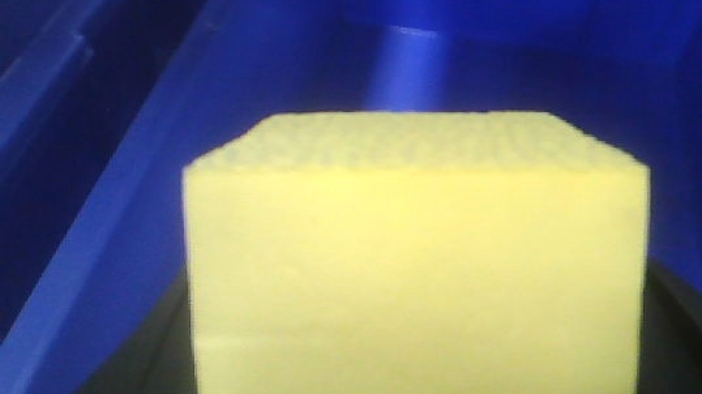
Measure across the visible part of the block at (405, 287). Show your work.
Physical span ≈ 5.7 cm
Endpoints: (189, 287), (642, 287)
Apparent span = 642 - 189 = 453 px
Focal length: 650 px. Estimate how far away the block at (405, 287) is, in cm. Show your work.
Distance from the camera = focal length * physical span / apparent span = 650 * 5.7 / 453 = 8.2 cm
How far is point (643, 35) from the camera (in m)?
0.552
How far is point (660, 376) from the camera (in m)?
0.090
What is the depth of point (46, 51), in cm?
33.2
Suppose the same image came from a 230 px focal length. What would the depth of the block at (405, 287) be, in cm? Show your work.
Distance from the camera = focal length * physical span / apparent span = 230 * 5.7 / 453 = 2.9 cm
